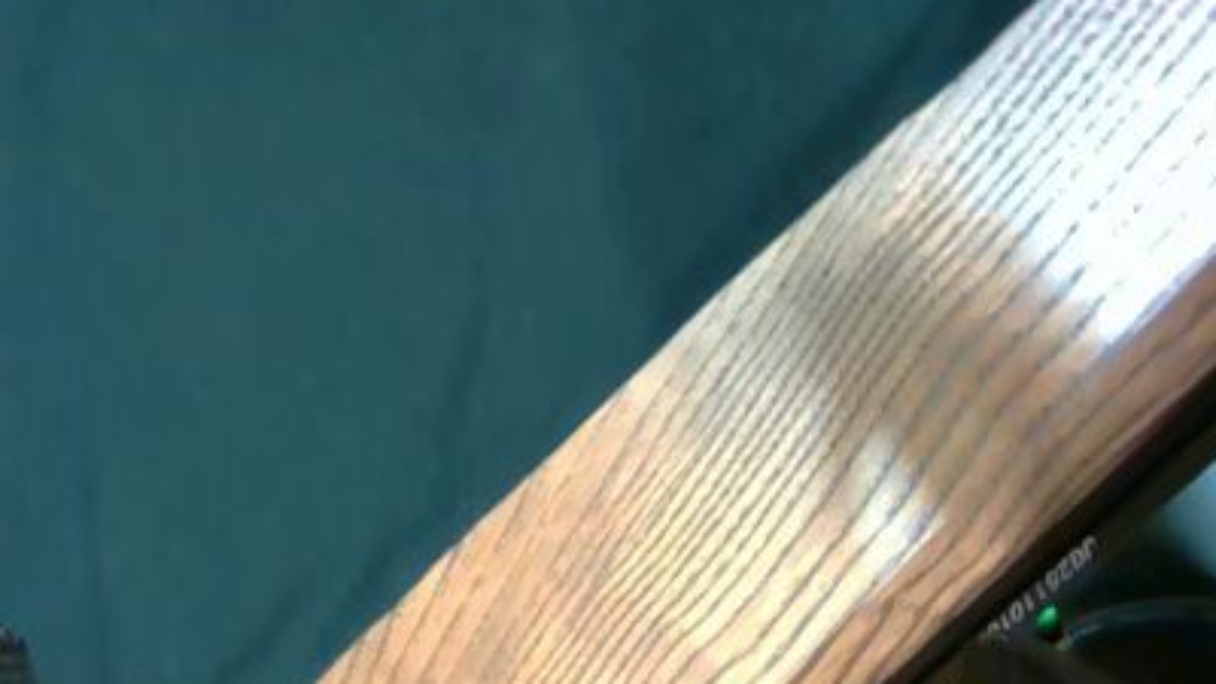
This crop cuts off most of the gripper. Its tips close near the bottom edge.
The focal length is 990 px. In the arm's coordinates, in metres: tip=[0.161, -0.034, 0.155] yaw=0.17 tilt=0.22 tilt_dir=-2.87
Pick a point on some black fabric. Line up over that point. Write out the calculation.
Black fabric: pixel (174, 135)
Going straight down, the gripper lands at: (642, 172)
Error right in the picture ≈ -0.127 m
Error up in the picture ≈ 0.000 m
Picture right, in the arm's axes = (cos(yaw), sin(yaw)) = (cos(0.17), sin(0.17)) = (0.986, 0.169)
Picture up, in the arm's axes = (-sin(yaw), cos(yaw)) = (-0.169, 0.986)
Move = error right × picture right + error up × picture up = -0.127 × (0.986, 0.169) + 0.000 × (-0.169, 0.986) = (-0.125, -0.021) m
New position = tip + move = (0.161, -0.034) + (-0.125, -0.021) = (0.036, -0.055) m
Length of the move = √((-0.125)² + (-0.021)²) = 0.127 m
Lined up already (within 0.02 m)? 0.127 ≥ 0.02, so no
